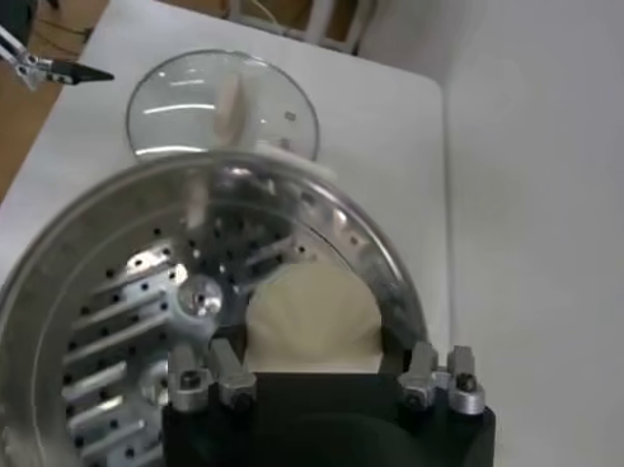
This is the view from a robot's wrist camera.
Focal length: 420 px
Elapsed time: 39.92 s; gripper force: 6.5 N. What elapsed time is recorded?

The recorded elapsed time is 39.92 s.

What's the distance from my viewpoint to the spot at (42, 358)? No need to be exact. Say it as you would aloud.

thirty centimetres

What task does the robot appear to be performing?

The robot appears to be placing a pale, bun-like item into a metal steamer or lifting it out.

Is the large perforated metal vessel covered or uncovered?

The large perforated metal vessel is uncovered.

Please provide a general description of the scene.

A dark gripper holds a pale, rounded item over a large, shiny metal vessel with a perforated base. A transparent glass lid lies behind the vessel on a white surface, and part of another robotic gripper is visible at the upper left. A plain, pale surface occupies the right side of the view.

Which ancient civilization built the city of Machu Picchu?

The Inca civilization

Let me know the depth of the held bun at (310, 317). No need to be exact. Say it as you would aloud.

twenty-three centimetres

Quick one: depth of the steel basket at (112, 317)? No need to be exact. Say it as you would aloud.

thirty-three centimetres

